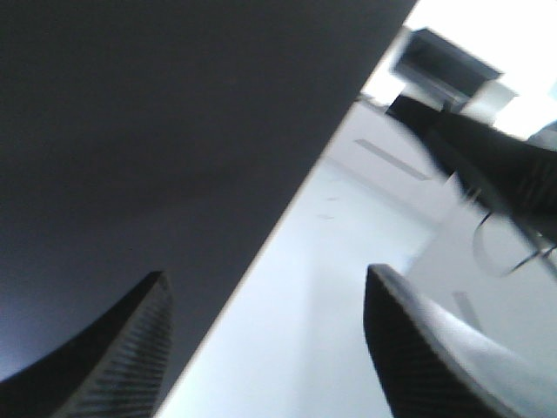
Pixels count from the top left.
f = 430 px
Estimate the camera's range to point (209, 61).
Roughly 30.6 cm from the viewpoint.
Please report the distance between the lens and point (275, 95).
Its depth is about 38.6 cm.
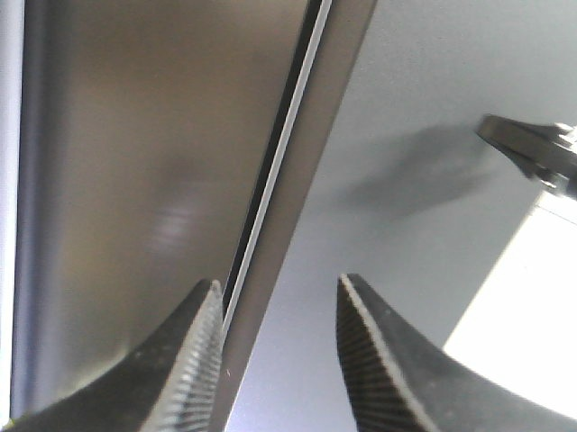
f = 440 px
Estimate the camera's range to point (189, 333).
Roughly 8.7 cm from the viewpoint.
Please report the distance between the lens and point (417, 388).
Its depth is about 6.7 cm.
